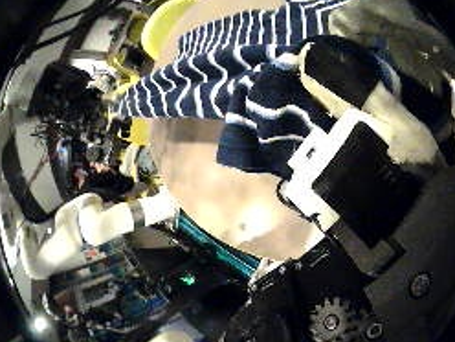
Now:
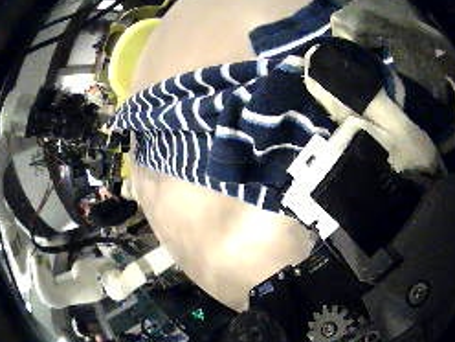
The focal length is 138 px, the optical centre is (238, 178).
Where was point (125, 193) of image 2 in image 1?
[123, 170]
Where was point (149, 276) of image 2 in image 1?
[138, 223]
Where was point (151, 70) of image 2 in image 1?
[191, 22]
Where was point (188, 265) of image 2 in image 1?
[191, 195]
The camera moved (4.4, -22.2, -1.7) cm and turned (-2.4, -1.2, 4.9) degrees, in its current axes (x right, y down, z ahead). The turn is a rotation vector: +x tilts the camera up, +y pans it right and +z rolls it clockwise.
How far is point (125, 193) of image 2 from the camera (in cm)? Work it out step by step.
Match in image 1: (123, 170)
Lens distortion: too large to triangulate
Depth ~ 130.1 cm
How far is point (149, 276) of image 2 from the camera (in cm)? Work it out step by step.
Match in image 1: (138, 223)
Lens distortion: too large to triangulate
Depth ~ 39.8 cm
